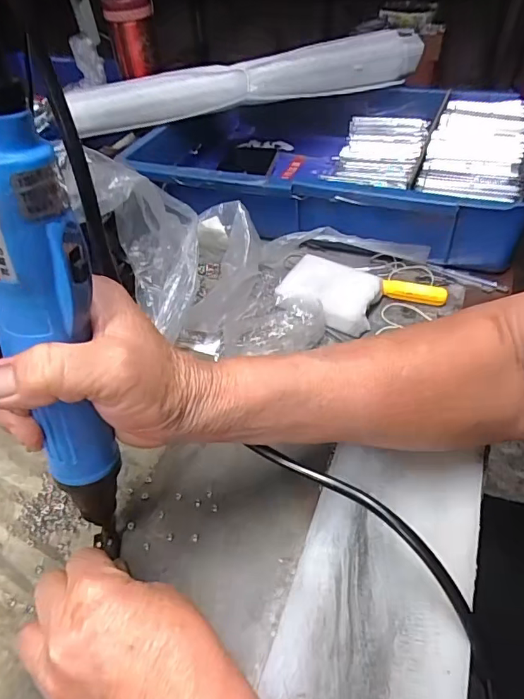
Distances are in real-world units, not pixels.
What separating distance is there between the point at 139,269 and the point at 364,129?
39.1 centimetres

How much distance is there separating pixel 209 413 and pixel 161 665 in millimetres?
108

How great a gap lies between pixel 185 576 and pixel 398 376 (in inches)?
6.67

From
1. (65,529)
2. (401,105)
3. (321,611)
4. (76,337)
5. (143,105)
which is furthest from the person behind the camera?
(401,105)

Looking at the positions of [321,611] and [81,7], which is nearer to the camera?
[321,611]

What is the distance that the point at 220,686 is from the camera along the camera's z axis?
209mm

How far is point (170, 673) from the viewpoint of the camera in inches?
8.27

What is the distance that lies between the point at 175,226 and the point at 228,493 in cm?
20.7

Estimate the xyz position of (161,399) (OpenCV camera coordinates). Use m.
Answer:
(-0.042, 0.021, 0.211)

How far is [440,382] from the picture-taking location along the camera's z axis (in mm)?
258

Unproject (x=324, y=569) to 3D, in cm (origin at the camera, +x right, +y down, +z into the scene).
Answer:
(3.6, 12.4, 28.2)

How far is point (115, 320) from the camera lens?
21.1cm

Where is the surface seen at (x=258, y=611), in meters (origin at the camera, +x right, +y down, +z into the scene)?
(-0.002, 0.145, 0.277)

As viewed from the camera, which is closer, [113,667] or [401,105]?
[113,667]

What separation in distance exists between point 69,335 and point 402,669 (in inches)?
8.75

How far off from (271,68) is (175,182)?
0.196m

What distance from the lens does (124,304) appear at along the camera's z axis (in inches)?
8.64

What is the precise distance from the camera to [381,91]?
1.991 feet

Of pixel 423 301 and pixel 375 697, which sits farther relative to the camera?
pixel 423 301

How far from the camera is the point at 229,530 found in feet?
1.022

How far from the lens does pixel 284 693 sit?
24.0 cm

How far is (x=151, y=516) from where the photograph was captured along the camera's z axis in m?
0.321

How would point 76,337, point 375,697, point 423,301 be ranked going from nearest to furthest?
point 76,337 → point 375,697 → point 423,301
